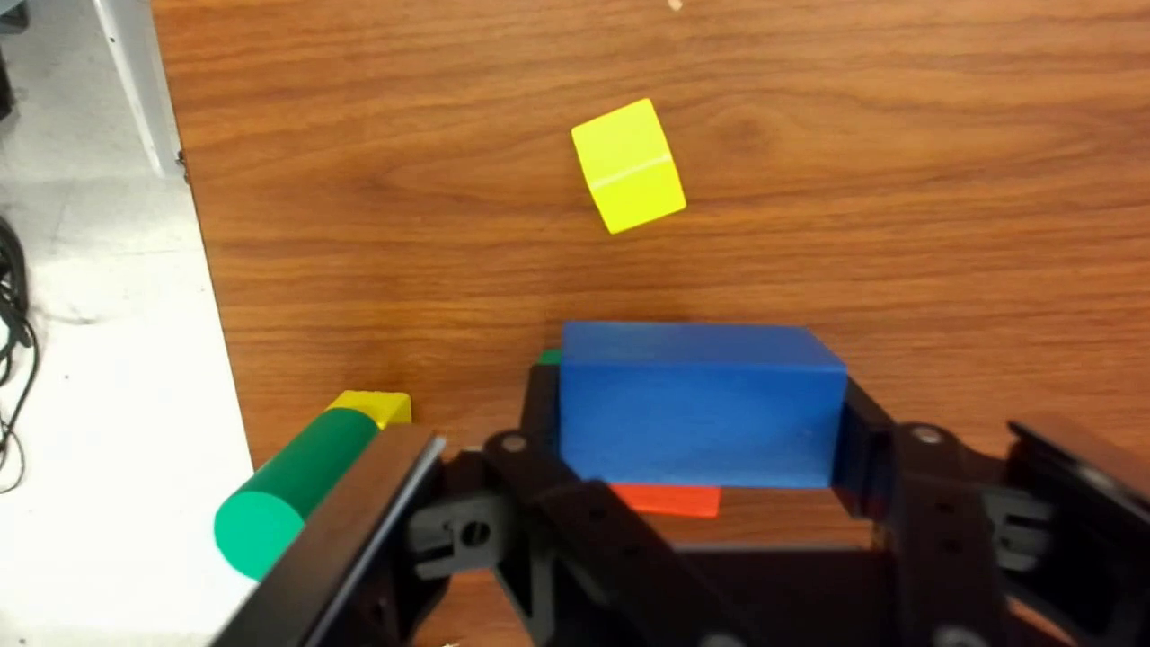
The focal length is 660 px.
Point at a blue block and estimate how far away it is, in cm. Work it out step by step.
Position in the image: (700, 421)
Endpoints: (559, 402), (842, 408)
Span in pixels = √((842 − 559)² + (408 − 402)²) = 283 px
Actual span ≈ 6.2 cm
Distance = focal length × actual span ÷ span in pixels = 660 × 6.2 ÷ 283 = 14.5 cm
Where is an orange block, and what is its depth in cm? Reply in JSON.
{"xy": [670, 500], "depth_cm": 22.4}
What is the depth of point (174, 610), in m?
1.214
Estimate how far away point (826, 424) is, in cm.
14.6
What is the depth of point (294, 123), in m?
0.247
